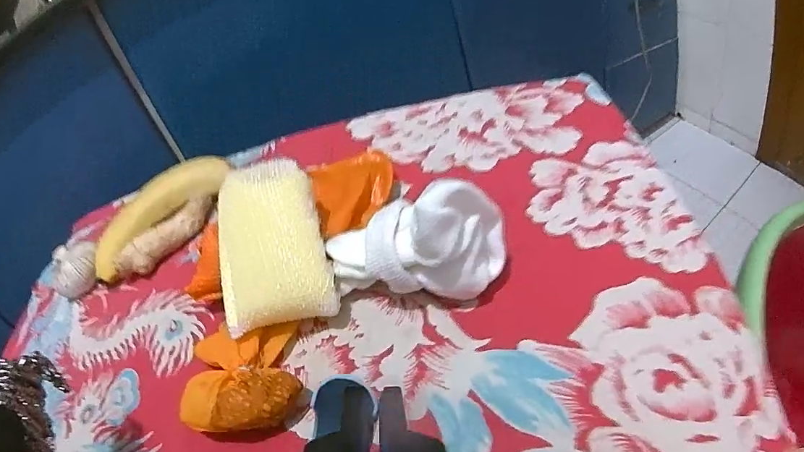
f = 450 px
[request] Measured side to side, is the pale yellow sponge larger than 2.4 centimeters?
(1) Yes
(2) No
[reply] 1
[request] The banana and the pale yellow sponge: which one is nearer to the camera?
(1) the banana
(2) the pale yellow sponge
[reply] 2
